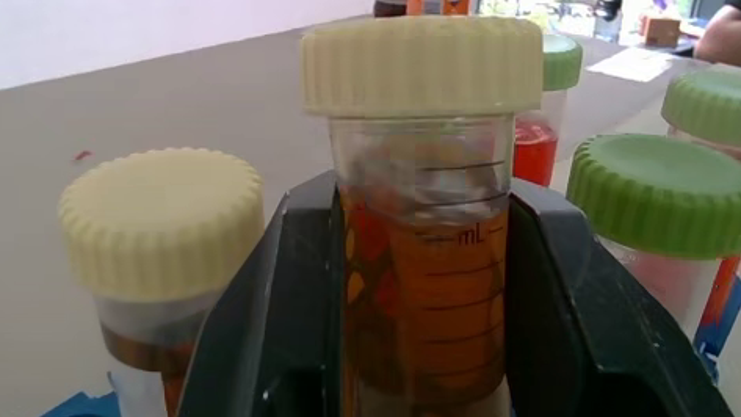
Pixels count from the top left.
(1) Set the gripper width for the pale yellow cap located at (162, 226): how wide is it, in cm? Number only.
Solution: 3.4
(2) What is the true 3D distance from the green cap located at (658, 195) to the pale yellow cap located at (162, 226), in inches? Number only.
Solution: 3.3
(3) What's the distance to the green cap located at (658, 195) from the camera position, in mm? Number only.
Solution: 108
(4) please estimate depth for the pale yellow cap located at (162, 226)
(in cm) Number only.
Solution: 10.0
